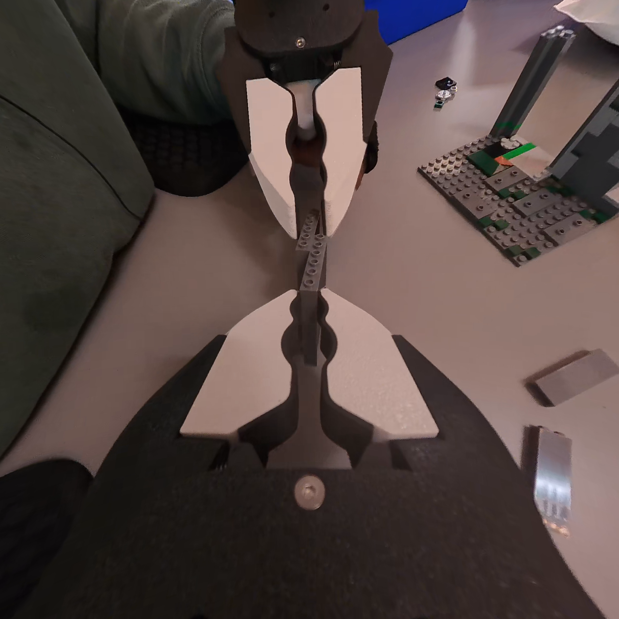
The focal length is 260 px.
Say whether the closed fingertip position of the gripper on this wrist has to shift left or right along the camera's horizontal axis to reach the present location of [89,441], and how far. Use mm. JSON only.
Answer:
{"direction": "left", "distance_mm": 155}

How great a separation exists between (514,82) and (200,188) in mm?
361

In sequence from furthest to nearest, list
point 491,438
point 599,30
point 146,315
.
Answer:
point 599,30
point 146,315
point 491,438

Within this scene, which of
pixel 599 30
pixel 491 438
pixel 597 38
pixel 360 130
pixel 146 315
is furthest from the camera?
pixel 597 38

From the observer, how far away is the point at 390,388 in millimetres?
75

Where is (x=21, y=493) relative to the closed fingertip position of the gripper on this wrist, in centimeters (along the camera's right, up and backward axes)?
(-17.6, -12.1, -1.4)

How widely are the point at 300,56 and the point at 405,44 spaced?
12.31 inches

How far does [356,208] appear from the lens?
24.1 cm

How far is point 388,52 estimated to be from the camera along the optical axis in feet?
0.471

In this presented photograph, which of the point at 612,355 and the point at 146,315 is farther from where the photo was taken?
the point at 146,315

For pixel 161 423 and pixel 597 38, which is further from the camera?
pixel 597 38

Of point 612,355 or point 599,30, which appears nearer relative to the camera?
point 612,355

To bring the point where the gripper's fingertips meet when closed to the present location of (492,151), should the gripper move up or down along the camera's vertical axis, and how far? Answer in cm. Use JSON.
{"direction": "up", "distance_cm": 13.8}

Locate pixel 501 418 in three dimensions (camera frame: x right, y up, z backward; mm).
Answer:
(118, -67, -160)

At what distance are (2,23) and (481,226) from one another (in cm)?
34.9

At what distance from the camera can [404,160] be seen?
25.8 centimetres

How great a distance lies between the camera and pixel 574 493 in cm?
14.1

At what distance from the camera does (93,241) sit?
0.209m

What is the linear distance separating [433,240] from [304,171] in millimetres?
148

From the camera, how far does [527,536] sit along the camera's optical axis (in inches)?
1.86

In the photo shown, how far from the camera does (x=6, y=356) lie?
0.170m

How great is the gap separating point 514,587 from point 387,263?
195mm

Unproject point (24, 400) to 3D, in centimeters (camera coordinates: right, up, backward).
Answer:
(-20.4, -6.6, -18.6)

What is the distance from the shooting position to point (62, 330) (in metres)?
0.199

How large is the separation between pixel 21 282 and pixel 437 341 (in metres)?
0.281

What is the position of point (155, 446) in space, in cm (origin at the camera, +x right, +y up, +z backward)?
(-3.6, -3.2, -6.1)

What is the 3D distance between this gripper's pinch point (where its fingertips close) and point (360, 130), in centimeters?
9.7
